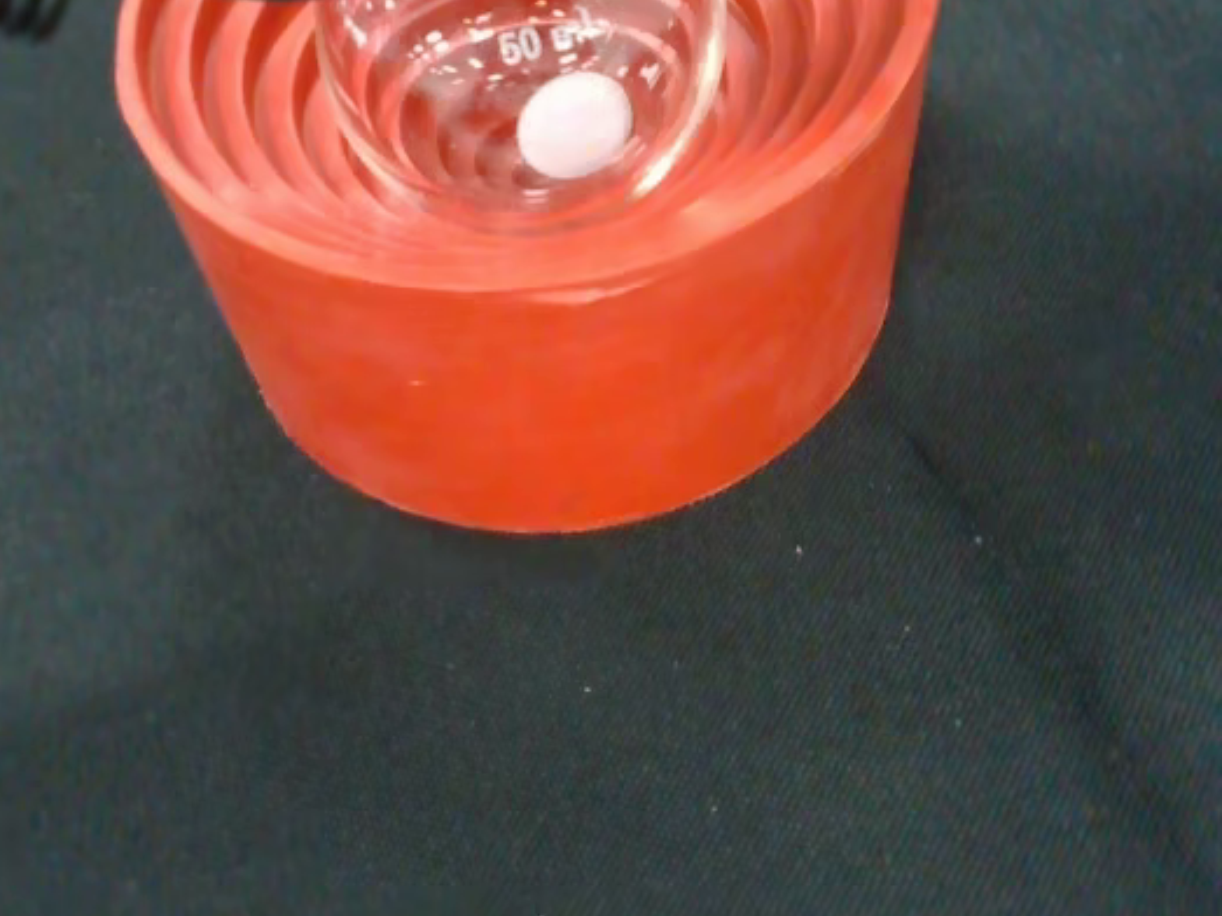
* **breadth of the small white pellet:** 13 mm
* **the red ribbed stand @ x=531, y=321 to the small white pellet @ x=571, y=122 straight line:** 25 mm
